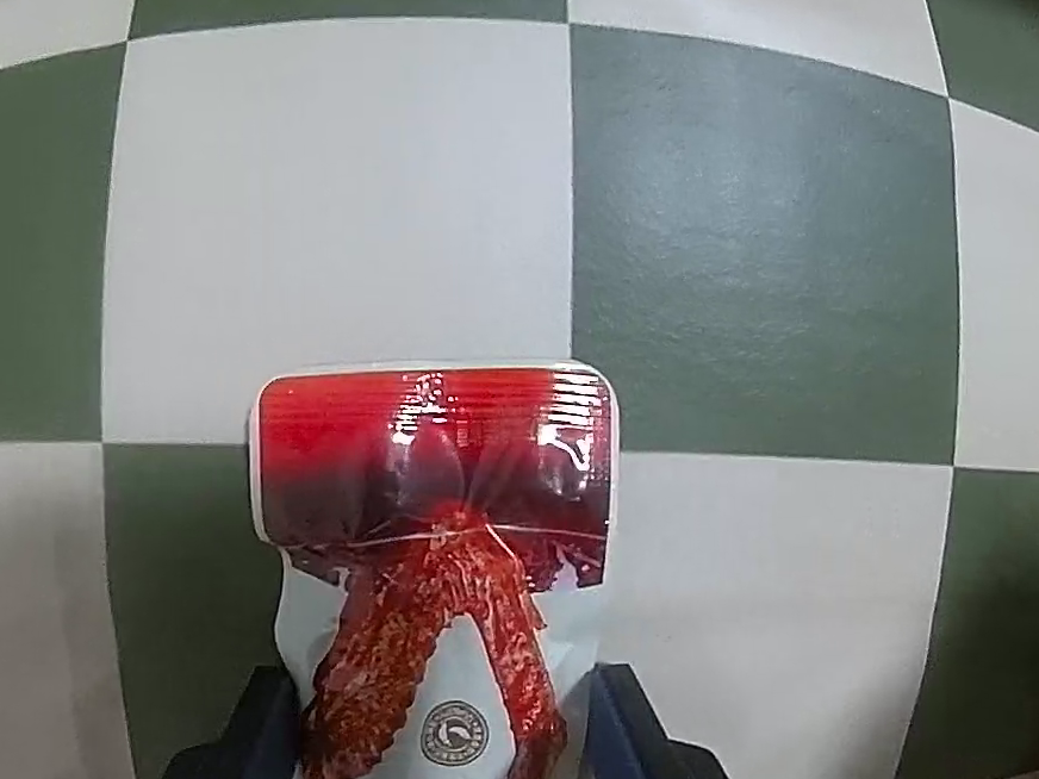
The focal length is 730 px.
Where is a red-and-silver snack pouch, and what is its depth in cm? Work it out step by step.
Position in the image: (436, 511)
Edge pixels: (287, 666), (594, 648)
Size in pixels = √((594 − 287)² + (666 − 648)²) = 308 px
Physical size ≈ 5.2 cm
Depth = focal length × physical size / size in pixels = 730 × 5.2 / 308 = 12.3 cm
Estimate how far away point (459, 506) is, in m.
0.117
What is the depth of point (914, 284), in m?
0.125
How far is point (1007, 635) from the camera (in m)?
0.134
